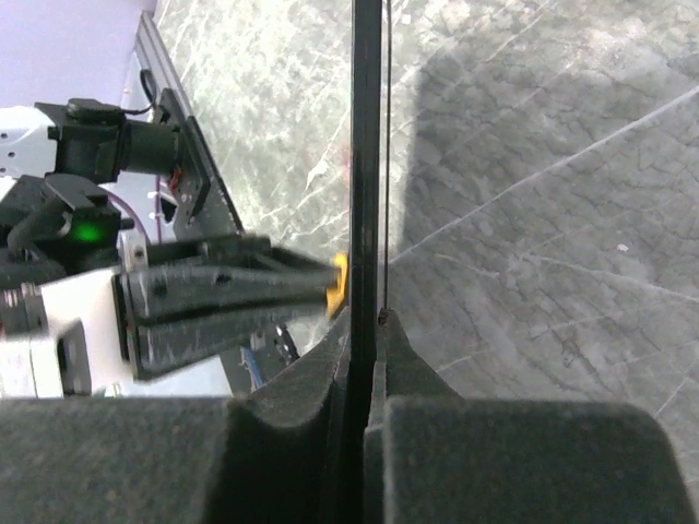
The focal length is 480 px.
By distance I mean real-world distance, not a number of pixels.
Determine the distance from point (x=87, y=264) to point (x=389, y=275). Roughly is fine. 0.20 meters.
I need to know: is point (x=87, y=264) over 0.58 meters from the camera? No.
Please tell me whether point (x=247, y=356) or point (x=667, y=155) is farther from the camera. Point (x=247, y=356).
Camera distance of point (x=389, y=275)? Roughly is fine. 0.32 meters.
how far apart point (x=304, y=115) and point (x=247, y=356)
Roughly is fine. 0.23 meters.
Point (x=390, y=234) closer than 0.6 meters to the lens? Yes.
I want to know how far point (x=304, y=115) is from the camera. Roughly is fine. 0.40 meters.
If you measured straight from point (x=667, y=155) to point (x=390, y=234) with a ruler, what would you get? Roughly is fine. 0.17 meters.
